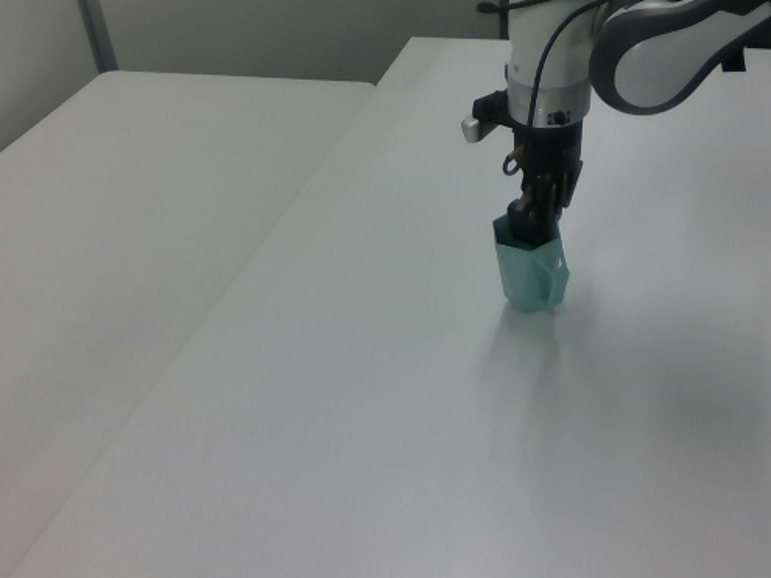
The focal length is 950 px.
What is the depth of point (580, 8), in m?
0.925
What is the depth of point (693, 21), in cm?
83.6
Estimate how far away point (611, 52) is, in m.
0.863
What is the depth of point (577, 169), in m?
1.122
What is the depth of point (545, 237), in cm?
113.2
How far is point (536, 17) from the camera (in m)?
0.929
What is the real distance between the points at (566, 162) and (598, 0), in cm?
18.0
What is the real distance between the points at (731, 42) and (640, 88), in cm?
8.5
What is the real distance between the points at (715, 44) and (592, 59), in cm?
10.8
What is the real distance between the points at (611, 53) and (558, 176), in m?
0.242
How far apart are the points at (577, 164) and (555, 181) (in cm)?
6.6
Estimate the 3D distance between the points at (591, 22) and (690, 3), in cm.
12.6
